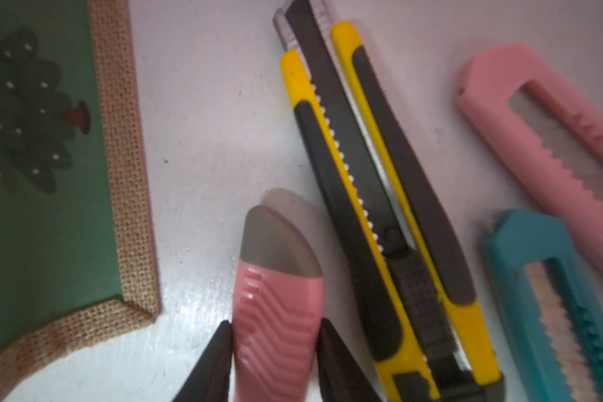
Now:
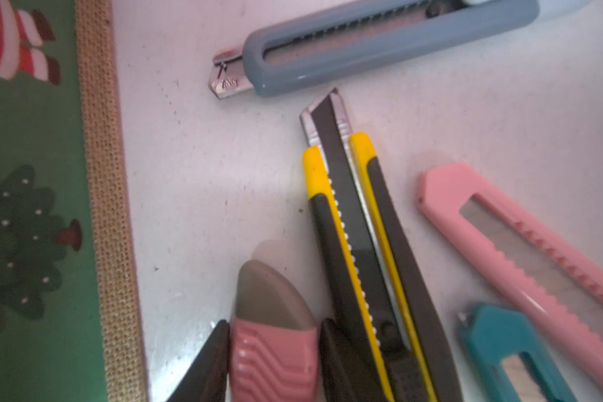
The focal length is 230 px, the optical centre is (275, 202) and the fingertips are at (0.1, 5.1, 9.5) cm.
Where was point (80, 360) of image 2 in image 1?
[93, 239]
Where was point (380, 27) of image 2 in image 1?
out of view
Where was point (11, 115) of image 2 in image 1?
out of view
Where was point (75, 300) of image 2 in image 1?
[86, 182]
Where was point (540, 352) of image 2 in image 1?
[572, 259]
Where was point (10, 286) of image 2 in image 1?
[19, 152]
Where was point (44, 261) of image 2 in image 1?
[53, 138]
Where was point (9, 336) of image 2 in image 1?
[23, 199]
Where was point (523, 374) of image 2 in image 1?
[547, 281]
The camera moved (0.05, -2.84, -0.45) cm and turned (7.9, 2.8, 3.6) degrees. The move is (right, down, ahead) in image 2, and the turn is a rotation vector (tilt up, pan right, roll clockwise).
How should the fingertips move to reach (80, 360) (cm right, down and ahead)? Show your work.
Match in image 1: (93, 239)
Lens distortion: small, but non-square pixels can throw off triangulation
Depth ~ 9.5 cm
Right of the camera ~ -8.1 cm
Down from the camera ~ 6.1 cm
Offset = (right, down, depth) - fingertips = (-8.1, 6.1, 9.5) - (0.1, 5.1, 9.5) = (-8.2, 1.0, 0.0) cm
Between the fingers? no
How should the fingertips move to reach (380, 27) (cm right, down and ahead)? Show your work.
Match in image 1: out of view, so can't triangulate
Depth ~ 9.9 cm
Right of the camera ~ 4.5 cm
Down from the camera ~ -7.0 cm
Offset = (right, down, depth) - fingertips = (4.5, -7.0, 9.9) - (0.1, 5.1, 9.5) = (4.4, -12.1, 0.4) cm
Between the fingers? no
